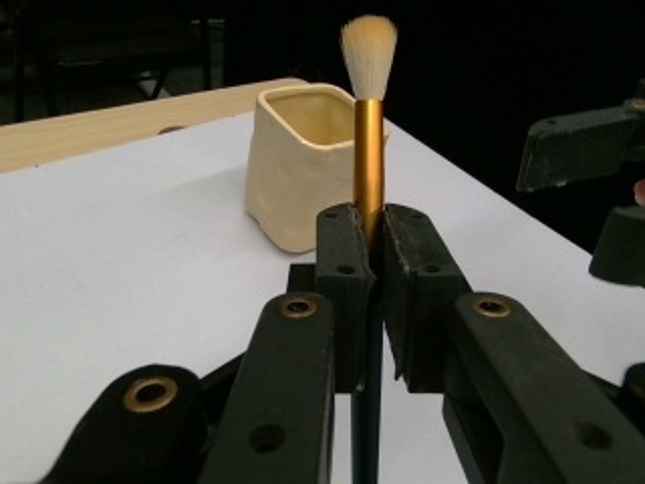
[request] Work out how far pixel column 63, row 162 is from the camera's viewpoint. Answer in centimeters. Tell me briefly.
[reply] Roughly 38.9 cm from the viewpoint.
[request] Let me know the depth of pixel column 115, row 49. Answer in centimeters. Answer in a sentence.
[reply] It's about 105.3 cm away.
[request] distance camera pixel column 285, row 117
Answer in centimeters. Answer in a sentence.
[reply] It's roughly 35.2 cm from the lens.
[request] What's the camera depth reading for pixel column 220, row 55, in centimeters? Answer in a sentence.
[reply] It's 191.1 cm away.
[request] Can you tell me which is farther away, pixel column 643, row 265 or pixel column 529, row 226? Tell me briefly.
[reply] Pixel column 529, row 226, by depth.
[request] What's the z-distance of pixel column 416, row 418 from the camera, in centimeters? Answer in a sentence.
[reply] Pixel column 416, row 418 sits about 28.5 cm away.
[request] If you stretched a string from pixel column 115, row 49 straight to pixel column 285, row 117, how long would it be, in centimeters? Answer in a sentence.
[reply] The distance is about 91.4 cm.
